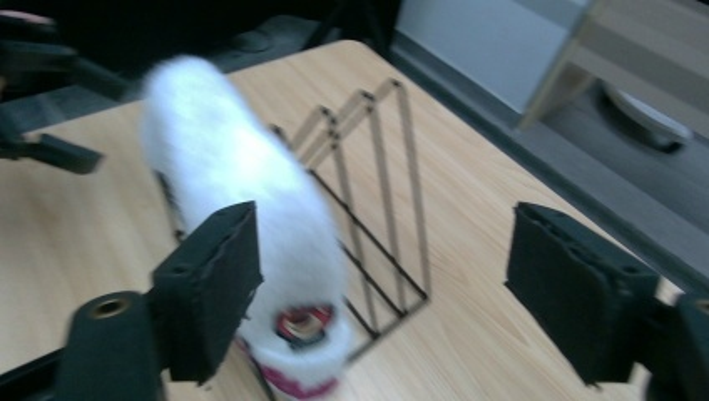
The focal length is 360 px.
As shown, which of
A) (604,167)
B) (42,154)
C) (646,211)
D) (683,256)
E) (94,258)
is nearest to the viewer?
(42,154)

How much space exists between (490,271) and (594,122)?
158.5 cm

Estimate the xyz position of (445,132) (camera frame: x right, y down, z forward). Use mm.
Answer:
(122, -90, 484)

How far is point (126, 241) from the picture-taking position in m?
0.338

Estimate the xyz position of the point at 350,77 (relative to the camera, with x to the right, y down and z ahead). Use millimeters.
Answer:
(-5, -181, 537)

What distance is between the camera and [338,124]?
1.543 feet

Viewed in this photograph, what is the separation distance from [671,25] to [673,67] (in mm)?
116

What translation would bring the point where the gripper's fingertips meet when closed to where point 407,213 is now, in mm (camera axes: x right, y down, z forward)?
(49, 7, 280)

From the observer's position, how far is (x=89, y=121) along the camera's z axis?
42.7cm

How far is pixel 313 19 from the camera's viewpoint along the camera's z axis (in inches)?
67.19

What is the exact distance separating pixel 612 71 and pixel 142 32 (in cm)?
164.6

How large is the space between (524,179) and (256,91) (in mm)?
367

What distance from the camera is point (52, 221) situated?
342mm

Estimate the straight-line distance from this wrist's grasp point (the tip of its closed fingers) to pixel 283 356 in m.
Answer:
0.150

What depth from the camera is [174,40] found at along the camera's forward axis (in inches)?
57.20

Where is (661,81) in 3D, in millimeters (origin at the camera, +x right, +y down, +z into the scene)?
(919, -356, 1078)

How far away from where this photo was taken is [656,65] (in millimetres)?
1070

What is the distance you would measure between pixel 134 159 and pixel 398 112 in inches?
12.92

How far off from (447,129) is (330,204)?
20.8cm

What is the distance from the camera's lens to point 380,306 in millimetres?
323

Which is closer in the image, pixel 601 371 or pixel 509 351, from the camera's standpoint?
pixel 601 371

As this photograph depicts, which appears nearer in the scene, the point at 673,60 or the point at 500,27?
the point at 673,60

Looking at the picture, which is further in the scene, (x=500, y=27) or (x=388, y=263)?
(x=500, y=27)

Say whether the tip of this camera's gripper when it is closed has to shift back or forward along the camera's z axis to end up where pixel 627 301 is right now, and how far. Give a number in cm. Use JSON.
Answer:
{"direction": "back", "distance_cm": 5.0}

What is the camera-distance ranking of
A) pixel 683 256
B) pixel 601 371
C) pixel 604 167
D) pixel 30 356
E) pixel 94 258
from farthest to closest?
pixel 604 167 > pixel 683 256 > pixel 94 258 > pixel 30 356 > pixel 601 371

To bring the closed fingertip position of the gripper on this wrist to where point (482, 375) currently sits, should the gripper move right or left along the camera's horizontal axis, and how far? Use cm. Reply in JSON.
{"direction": "right", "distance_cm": 9.7}

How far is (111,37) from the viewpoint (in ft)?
4.236
